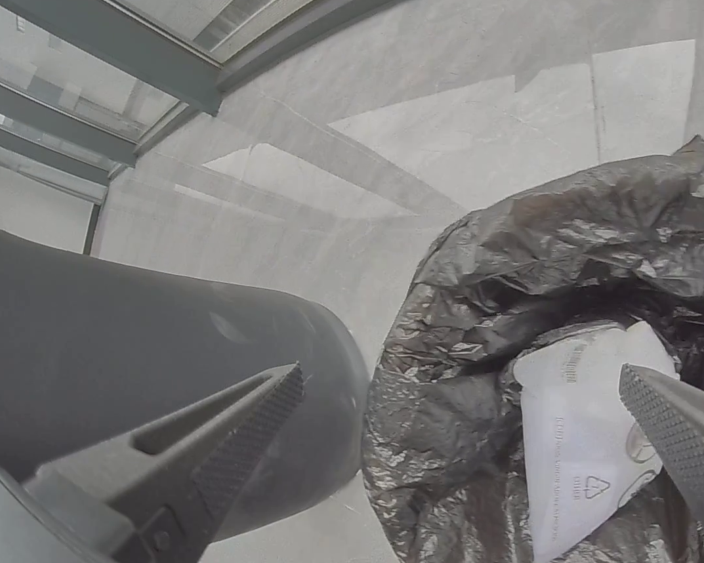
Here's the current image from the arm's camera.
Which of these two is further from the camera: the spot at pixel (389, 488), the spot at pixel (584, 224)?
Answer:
spot at pixel (389, 488)
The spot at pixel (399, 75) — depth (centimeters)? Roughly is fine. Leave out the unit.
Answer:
48
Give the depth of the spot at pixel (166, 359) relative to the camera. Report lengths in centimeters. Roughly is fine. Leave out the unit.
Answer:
29
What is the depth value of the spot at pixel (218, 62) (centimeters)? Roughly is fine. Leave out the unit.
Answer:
100
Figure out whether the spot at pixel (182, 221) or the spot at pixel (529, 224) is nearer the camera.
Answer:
spot at pixel (529, 224)
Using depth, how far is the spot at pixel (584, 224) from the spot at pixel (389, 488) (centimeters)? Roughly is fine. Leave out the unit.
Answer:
14
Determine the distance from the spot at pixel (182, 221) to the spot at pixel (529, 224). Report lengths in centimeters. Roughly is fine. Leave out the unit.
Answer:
114
